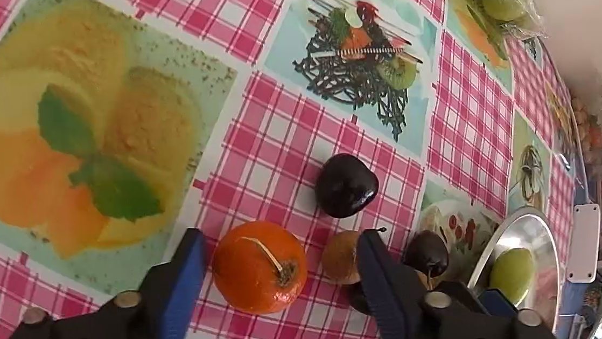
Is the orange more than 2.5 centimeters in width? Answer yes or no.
yes
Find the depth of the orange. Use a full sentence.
Measured from the camera, the orange is 11.1 centimeters away.
